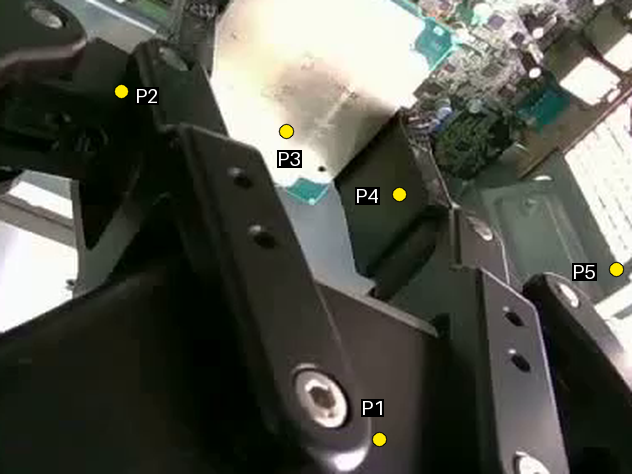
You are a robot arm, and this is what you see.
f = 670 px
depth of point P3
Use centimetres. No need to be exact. In this image, the depth of point P3 is roughly 16cm.
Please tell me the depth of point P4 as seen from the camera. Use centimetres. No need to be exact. The distance between the camera and point P4 comes out to 15cm.
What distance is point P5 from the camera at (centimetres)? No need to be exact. The distance between the camera and point P5 comes out to 29cm.
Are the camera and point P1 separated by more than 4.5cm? Yes
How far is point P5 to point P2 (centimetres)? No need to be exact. A straight line from point P5 to point P2 would be 24cm long.
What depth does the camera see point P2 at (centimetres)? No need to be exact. From the lens, point P2 is about 11cm away.
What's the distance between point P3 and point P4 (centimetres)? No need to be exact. Measured point to point, point P3 and point P4 are 3cm apart.
